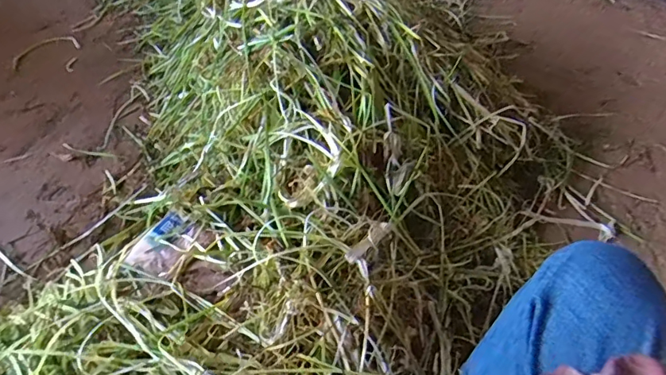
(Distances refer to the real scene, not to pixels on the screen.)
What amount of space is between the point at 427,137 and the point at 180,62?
598mm

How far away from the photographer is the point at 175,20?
1317 millimetres

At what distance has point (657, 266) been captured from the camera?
0.906 meters

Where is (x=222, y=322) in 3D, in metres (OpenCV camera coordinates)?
(-0.157, 0.192, 0.681)

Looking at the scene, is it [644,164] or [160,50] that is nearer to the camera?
[644,164]

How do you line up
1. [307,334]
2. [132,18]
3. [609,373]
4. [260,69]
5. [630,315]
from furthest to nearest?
[132,18], [260,69], [307,334], [630,315], [609,373]

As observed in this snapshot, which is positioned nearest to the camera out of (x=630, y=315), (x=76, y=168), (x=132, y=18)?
(x=630, y=315)

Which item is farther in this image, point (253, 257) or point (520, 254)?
point (520, 254)

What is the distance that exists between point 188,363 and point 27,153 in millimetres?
742

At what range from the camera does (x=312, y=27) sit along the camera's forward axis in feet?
2.997

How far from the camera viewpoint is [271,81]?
87.9 cm

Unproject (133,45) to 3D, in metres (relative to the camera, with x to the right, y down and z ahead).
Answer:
(-0.551, -0.391, 1.322)

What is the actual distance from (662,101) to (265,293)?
1.151 m

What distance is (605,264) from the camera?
45.2 centimetres

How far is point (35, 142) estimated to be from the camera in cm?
109.5

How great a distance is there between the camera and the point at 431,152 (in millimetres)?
908

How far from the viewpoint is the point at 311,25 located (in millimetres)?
917

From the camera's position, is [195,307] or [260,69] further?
[260,69]

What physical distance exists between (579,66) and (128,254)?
124.2 centimetres

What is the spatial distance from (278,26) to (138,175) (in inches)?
17.10

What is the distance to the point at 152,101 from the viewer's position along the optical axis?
115.2cm

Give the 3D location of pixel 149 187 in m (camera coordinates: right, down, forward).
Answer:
(-0.381, -0.001, 0.995)

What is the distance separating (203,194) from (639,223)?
0.860 metres
